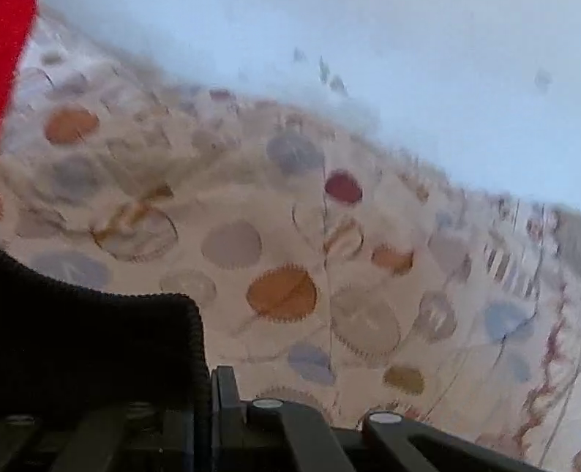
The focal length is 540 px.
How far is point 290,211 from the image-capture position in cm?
54.3

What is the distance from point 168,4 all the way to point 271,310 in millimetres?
1310

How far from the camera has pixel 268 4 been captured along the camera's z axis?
1377 mm

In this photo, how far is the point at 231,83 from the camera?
4.874 ft

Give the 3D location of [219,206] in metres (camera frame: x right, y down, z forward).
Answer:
(-0.071, -0.029, 0.538)

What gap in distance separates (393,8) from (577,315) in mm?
965

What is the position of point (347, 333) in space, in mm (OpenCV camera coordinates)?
(50, 82, 458)

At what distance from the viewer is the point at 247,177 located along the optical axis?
56.2 cm

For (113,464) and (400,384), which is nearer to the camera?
(113,464)

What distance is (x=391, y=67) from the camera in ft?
4.314

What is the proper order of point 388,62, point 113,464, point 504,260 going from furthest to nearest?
1. point 388,62
2. point 504,260
3. point 113,464

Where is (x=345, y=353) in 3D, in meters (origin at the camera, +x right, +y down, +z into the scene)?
(0.046, 0.096, 0.441)

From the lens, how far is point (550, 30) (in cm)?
114.1

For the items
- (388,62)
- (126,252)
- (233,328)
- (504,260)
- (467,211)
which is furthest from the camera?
(388,62)

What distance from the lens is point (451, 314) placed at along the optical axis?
0.515 metres

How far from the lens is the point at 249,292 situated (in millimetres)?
470

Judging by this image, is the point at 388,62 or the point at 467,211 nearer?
the point at 467,211

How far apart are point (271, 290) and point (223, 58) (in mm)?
1149

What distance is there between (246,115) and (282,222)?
255 mm

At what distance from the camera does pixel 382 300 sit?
0.498 m

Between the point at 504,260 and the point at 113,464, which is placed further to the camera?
the point at 504,260

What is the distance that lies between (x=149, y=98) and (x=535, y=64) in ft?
3.200

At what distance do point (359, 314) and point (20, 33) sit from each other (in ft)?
1.982
